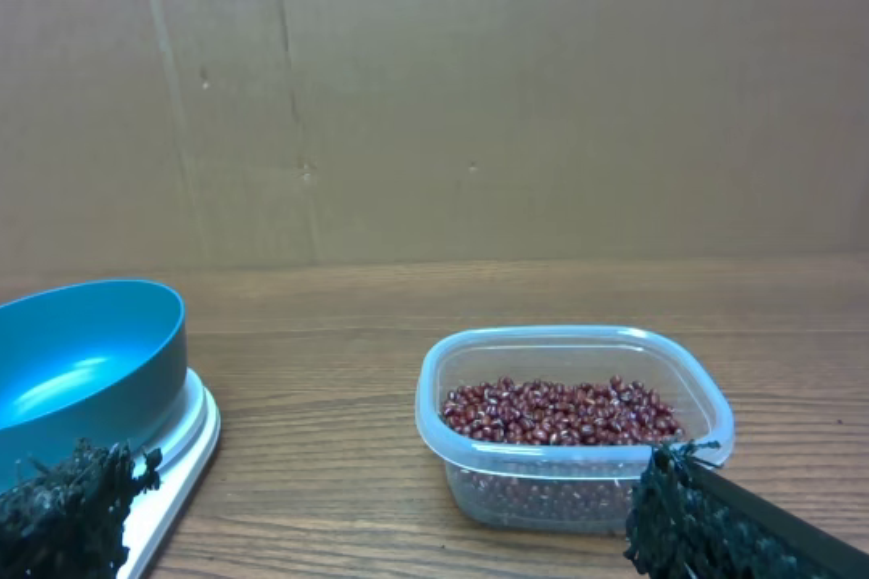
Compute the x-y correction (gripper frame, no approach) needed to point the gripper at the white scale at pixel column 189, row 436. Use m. 0.129 m to the left / 0.154 m down
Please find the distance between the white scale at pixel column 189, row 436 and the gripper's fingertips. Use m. 0.276 m
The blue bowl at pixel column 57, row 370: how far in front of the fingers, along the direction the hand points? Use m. 0.249 m
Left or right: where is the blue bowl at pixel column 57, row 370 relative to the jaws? Left
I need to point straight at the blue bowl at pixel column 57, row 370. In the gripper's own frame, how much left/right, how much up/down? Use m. 0.247 m to the left / 0.144 m down
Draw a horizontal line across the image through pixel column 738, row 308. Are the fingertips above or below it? Below
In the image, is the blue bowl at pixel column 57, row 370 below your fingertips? No
